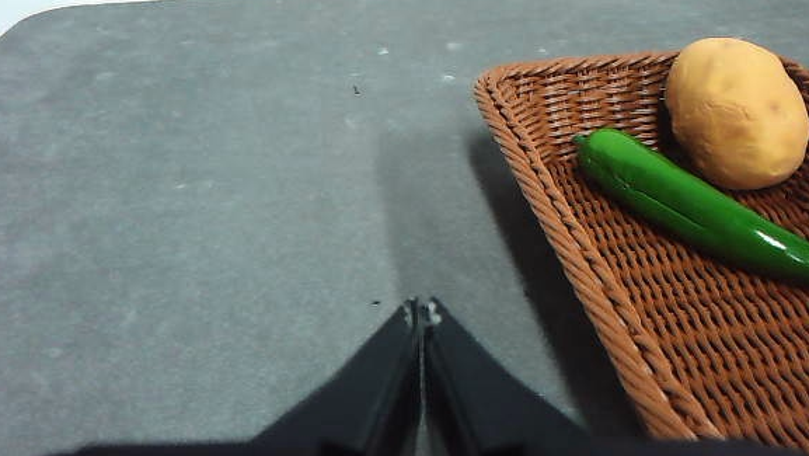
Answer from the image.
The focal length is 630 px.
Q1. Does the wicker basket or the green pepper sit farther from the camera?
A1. The green pepper is further.

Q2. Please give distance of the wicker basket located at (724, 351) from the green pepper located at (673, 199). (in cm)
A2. They're about 8.0 centimeters apart.

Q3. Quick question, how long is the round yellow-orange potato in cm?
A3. Estimated 9.1 centimeters.

